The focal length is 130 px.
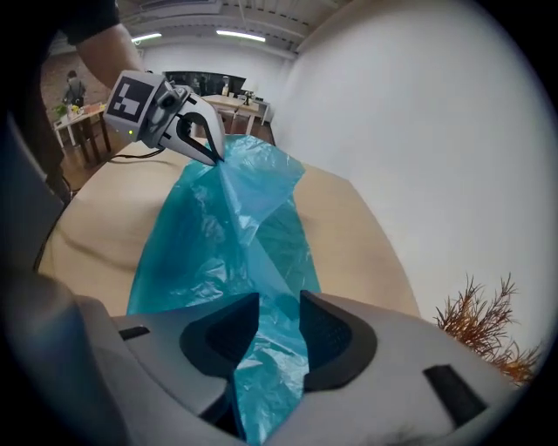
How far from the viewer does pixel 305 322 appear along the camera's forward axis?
0.307 feet

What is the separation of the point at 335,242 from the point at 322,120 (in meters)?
1.221

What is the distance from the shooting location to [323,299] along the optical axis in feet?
0.283

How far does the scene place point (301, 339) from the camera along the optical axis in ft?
0.516

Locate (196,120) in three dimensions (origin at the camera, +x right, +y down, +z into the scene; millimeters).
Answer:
(-126, -159, 148)

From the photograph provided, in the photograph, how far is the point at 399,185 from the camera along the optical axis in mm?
417

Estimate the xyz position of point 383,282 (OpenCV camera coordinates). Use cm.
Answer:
(28.3, 15.8, 28.8)

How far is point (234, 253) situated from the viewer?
0.206m

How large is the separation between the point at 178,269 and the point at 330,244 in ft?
1.001

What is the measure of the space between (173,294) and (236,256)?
0.108 meters

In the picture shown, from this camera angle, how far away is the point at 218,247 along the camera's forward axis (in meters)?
0.202

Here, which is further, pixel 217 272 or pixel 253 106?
pixel 253 106

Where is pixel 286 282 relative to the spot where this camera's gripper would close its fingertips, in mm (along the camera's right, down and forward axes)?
(18, 43, 101)

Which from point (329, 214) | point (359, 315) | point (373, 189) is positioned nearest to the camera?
point (359, 315)

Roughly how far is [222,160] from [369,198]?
0.638m

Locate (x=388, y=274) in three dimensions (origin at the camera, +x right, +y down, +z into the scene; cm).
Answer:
(32.7, 15.1, 31.5)

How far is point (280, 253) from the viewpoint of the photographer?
0.240 m

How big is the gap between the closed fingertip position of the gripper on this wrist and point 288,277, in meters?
0.116

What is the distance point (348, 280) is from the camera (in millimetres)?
256

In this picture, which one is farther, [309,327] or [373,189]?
[373,189]

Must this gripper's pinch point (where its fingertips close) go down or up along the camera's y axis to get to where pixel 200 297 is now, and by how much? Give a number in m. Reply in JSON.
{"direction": "down", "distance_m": 0.046}

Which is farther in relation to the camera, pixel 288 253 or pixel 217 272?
pixel 288 253

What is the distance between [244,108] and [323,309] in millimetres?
1937

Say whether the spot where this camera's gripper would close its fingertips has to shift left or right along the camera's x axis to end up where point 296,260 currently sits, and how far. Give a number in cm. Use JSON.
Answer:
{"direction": "right", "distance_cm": 3.9}

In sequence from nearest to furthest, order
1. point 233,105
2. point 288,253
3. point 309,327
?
point 309,327
point 288,253
point 233,105

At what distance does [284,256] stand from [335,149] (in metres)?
0.912

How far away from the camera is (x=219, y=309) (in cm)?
6.6
